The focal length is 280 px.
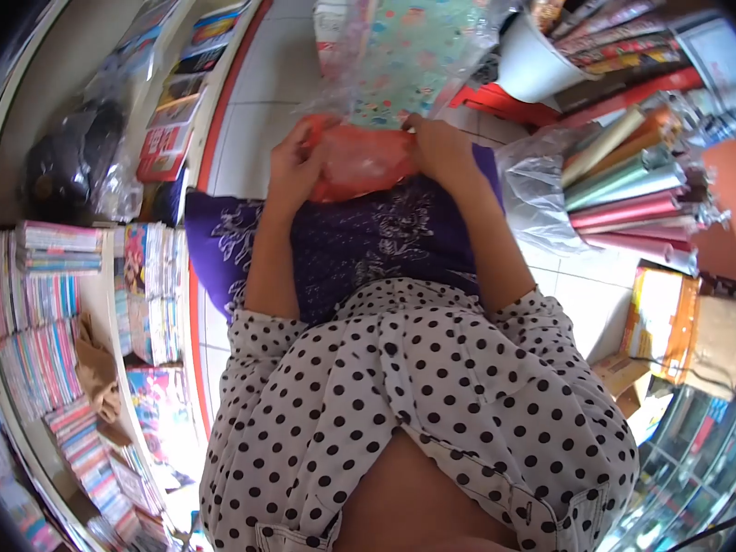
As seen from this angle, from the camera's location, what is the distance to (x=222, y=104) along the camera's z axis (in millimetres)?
655

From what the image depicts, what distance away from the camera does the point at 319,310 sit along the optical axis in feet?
1.41

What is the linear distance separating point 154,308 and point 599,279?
58.25 inches

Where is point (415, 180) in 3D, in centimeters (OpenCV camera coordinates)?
(7.7, -15.7, 44.3)

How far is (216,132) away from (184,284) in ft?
1.49

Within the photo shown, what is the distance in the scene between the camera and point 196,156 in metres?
0.60

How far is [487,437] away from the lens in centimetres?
16.3

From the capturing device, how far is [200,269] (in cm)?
35.7

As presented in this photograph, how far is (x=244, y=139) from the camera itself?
28.17 inches

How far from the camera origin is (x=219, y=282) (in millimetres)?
359

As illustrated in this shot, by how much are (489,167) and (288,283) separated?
1.212 feet

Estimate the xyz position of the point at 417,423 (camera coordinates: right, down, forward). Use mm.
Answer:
(37, 111, 191)

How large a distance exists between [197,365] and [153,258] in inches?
15.08

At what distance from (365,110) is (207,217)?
565 mm

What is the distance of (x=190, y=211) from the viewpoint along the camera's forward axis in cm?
33.6

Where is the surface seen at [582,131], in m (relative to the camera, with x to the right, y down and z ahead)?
(0.490, -0.338, 0.447)

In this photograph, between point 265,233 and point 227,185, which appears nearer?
point 265,233

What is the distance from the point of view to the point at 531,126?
2.726 feet

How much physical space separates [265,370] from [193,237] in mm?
211
